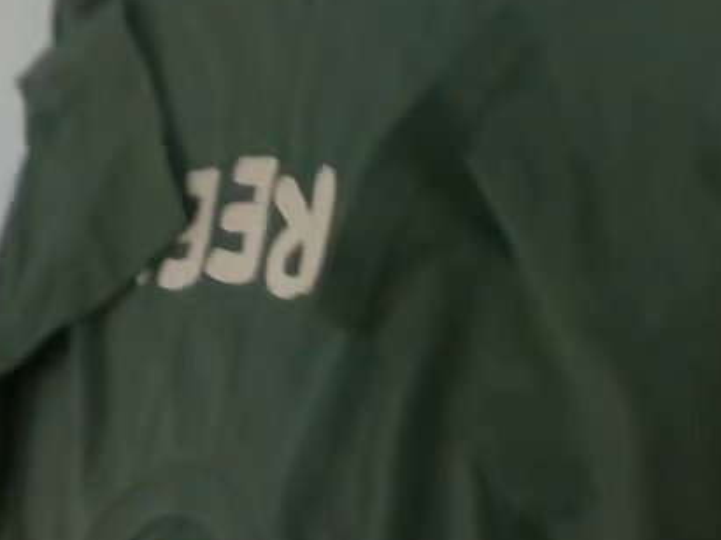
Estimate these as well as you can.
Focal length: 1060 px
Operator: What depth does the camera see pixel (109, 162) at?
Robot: 52.8 centimeters.
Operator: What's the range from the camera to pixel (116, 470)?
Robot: 45.3 centimeters.
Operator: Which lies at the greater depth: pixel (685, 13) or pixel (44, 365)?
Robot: Pixel (44, 365).
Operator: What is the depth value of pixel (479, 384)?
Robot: 30.8 centimeters.
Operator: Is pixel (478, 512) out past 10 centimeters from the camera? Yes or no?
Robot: Yes.
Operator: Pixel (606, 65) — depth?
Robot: 29.9 centimeters.
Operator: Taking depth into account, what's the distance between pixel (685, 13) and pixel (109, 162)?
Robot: 32.2 centimeters.
